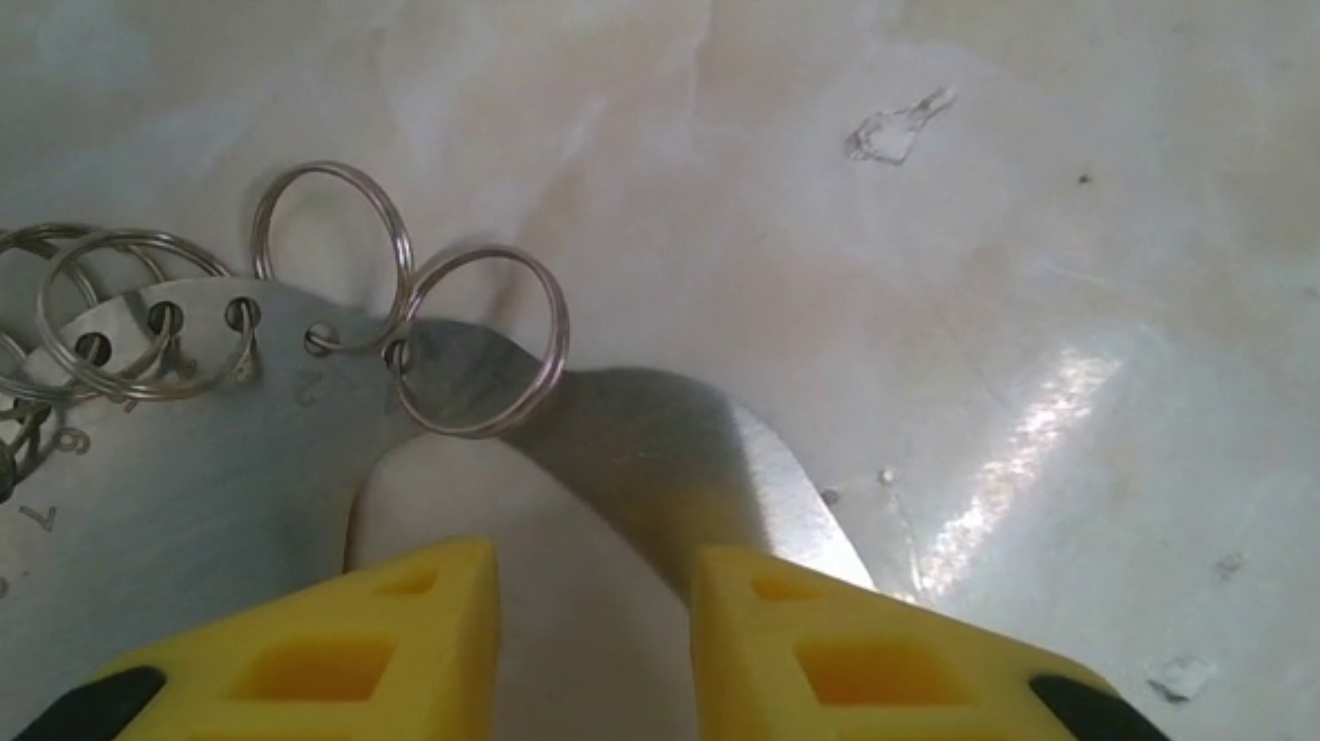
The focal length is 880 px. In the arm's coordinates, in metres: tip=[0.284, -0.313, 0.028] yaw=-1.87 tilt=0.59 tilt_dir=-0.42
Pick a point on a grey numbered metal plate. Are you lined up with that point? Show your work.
Grey numbered metal plate: at (166, 514)
Where the gripper would land: (588, 558)
Error right in the picture ≈ -0.051 m
Error up in the picture ≈ 0.005 m
Picture right, in the arm's axes = (cos(yaw), sin(yaw)) = (cos(-1.87), sin(-1.87)) = (-0.295, -0.956)
Picture up, in the arm's axes = (-sin(yaw), cos(yaw)) = (0.956, -0.295)
Move = error right × picture right + error up × picture up = -0.051 × (-0.295, -0.956) + 0.005 × (0.956, -0.295) = (0.020, 0.047) m
New position = tip + move = (0.284, -0.313) + (0.020, 0.047) = (0.304, -0.266) m
Distance to move = √(0.020² + 0.047²) = 0.051 m
Lined up (within 0.02 m)? 0.051 ≥ 0.02, so no
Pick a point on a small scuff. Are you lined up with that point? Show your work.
Small scuff: at (885, 139)
Where the gripper would land: (588, 558)
Error right in the picture ≈ 0.038 m
Error up in the picture ≈ 0.054 m
Picture right, in the arm's axes = (cos(yaw), sin(yaw)) = (cos(-1.87), sin(-1.87)) = (-0.295, -0.956)
Picture up, in the arm's axes = (-sin(yaw), cos(yaw)) = (0.956, -0.295)
Move = error right × picture right + error up × picture up = 0.038 × (-0.295, -0.956) + 0.054 × (0.956, -0.295) = (0.040, -0.052) m
New position = tip + move = (0.284, -0.313) + (0.040, -0.052) = (0.324, -0.365) m
Distance to move = √(0.040² + (-0.052)²) = 0.066 m
Lined up (within 0.02 m)? 0.066 ≥ 0.02, so no
